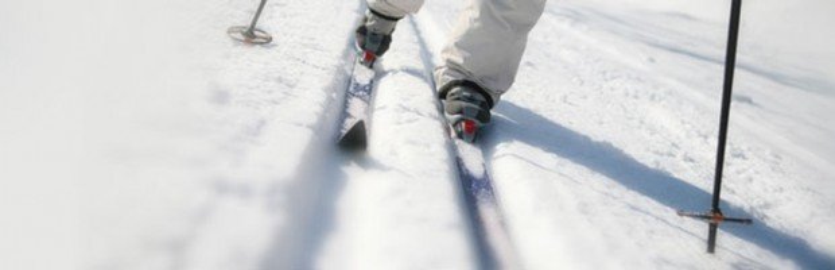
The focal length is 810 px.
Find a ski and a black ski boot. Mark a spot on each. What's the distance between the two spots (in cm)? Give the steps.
Ski: at (357, 104), depth ≈ 269.9 cm
Black ski boot: at (466, 108), depth ≈ 267.5 cm
Difference across the image ≈ 36.0 cm
Depth difference = 269.9 - 267.5 = 2.4 cm
Distance = √(difference across the image² + depth difference²) = √(36.0² + 2.4²) = 36.1 cm
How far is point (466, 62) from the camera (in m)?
2.862
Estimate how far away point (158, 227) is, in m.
1.673
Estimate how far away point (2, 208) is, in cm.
158.3
